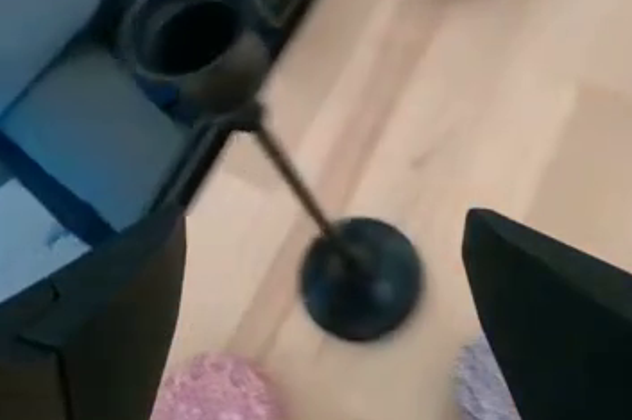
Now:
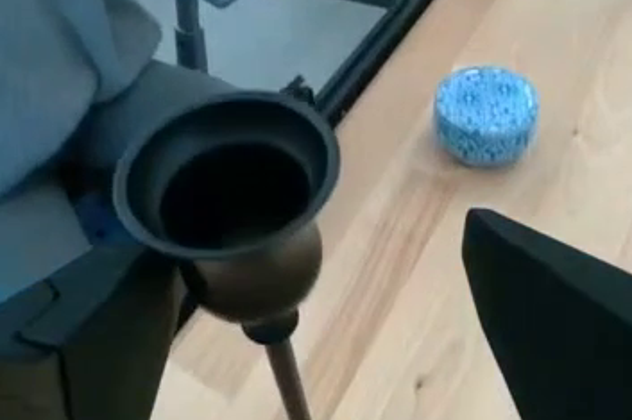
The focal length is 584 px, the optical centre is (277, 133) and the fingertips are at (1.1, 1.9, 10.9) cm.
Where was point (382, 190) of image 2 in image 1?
[384, 9]
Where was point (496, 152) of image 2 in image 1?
out of view
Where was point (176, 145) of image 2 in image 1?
[160, 9]
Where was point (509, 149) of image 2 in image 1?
out of view
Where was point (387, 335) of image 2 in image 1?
[391, 132]
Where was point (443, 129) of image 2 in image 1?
out of view
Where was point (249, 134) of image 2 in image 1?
out of view
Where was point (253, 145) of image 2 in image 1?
[210, 3]
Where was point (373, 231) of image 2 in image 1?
[376, 48]
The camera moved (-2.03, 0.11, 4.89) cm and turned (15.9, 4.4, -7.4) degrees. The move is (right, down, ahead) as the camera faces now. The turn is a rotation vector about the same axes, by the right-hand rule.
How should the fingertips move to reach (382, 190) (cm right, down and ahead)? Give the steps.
In image 1: (384, 9)
Lens distortion: small
With the camera's turn undone = (384, 9) rotated by (-15.9, -4.4, 7.4) degrees = (341, 185)
Disparity in x = 341 − 382 = -41 px
Pixels from centre = 341 − 277 = 64 px
Depth = (focal length × move right − pixels from centre × move ahead) ÷ disparity = (584 × (-2.03) − 64 × 4.89) ÷ (-41) = (-1185.52 − 312.96) ÷ (-41) = -1498.48 ÷ (-41) = 36.5 cm
Right of the camera = (x − centre x) × depth ÷ focal length = (382 − 277) × 36.5 ÷ 584 = 6.6 cm
Down from the camera = (y − centre y) × depth ÷ focal length = (190 − 133) × 36.5 ÷ 584 = 3.6 cm
From the fingertips = (right, down, depth) − fingertips = (6.6, 3.6, 36.5) − (1.1, 1.9, 10.9) = (5.5, 1.7, 25.6) cm
Would the fingertips close on that exact spot? no
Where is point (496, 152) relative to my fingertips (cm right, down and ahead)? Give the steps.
In image 1: out of view, so can't triangulate
Estimated depth ≈ 34.8 cm
Right of the camera ≈ 13.2 cm
Down from the camera ≈ 1.2 cm
From the fingertips = (right, down, depth) − fingertips = (13.2, 1.2, 34.8) − (1.1, 1.9, 10.9) = (12.1, -0.7, 23.9) cm
Would the fingertips close on that exact spot? no
